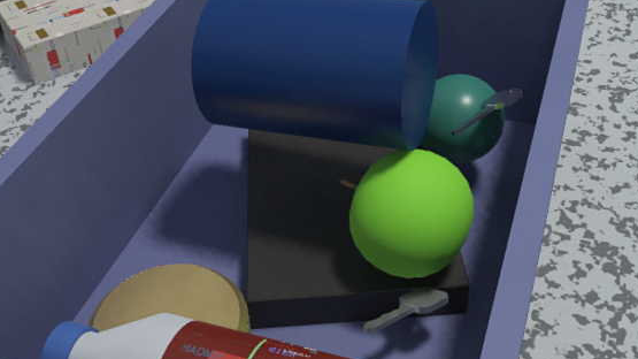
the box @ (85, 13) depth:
668 mm.
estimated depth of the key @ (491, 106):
476 mm.
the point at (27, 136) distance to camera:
411 mm.
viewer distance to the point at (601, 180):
543 mm.
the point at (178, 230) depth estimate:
521 mm.
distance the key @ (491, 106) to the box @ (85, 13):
366 mm.
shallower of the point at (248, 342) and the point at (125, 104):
The point at (248, 342).
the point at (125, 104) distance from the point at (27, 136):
78 mm.
